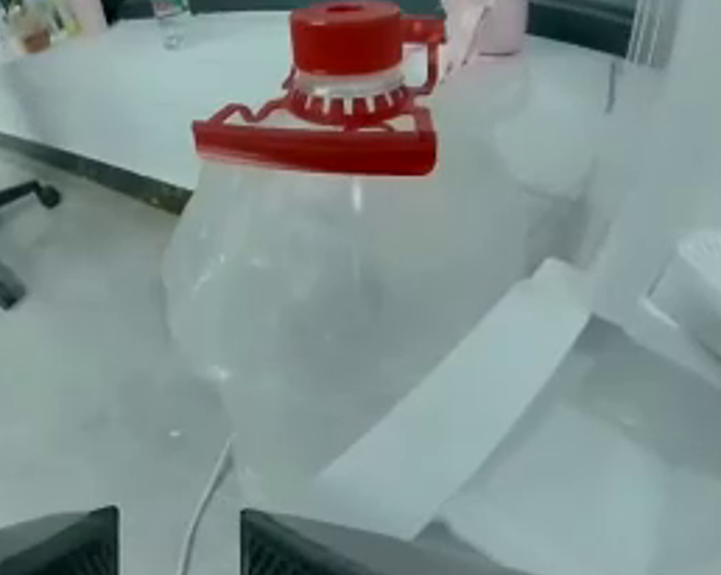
Q: Is the point at (135, 258) in excess of 1400 millimetres from the lens? Answer yes or no.
A: no
Q: Is the point at (420, 302) more than 500 millimetres from where the picture was taken? Answer yes or no.
A: no
Q: Camera distance of the point at (557, 336)? Use mm. Just the number.
A: 229
Q: How far is the point at (414, 110) to the point at (244, 93)? Use mm. Just the number.
A: 484
Q: Pick the farther one: the point at (414, 110) or the point at (197, 124).
A: point at (414, 110)
Q: depth check: the point at (370, 104) beyond the point at (244, 93)? Answer yes or no.
A: no
Q: How far from the point at (370, 104) is the point at (557, 336)? Use mm. Just the number.
A: 153
